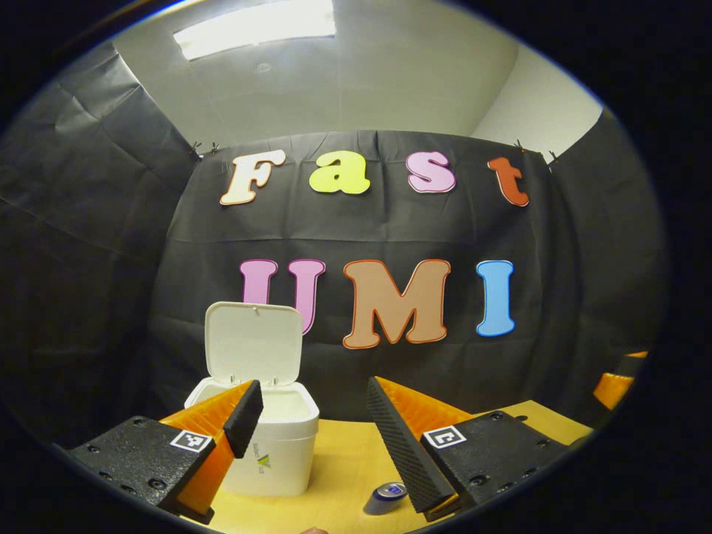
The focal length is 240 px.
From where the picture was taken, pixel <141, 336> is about 0.59 m away.
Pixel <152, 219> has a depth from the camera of 0.64 m.
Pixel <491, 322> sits 0.65 m from the camera.
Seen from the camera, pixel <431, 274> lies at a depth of 0.69 m.
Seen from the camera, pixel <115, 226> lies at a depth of 0.44 m.
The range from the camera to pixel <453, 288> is 0.69 m.
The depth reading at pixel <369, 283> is 0.69 m.
